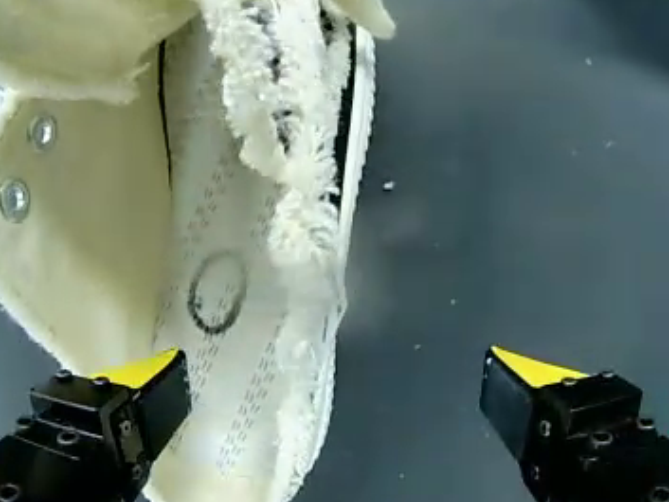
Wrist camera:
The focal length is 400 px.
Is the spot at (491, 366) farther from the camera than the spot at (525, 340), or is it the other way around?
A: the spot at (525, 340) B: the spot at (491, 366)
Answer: A
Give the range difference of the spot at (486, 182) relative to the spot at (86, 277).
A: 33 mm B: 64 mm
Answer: B
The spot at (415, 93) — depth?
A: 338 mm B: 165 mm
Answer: B
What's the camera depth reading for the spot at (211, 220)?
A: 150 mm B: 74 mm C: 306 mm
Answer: A
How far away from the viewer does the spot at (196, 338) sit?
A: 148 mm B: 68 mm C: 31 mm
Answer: A
